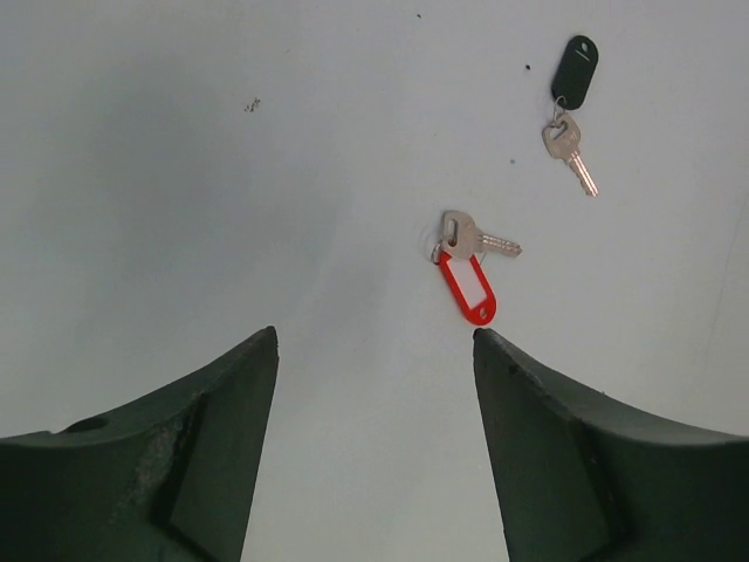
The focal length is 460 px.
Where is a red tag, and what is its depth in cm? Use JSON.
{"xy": [472, 292], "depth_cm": 24.9}
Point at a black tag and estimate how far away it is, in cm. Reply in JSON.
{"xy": [574, 76], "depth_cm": 26.9}
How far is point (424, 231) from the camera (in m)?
0.238
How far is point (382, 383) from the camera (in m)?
0.231
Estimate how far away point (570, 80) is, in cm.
26.8
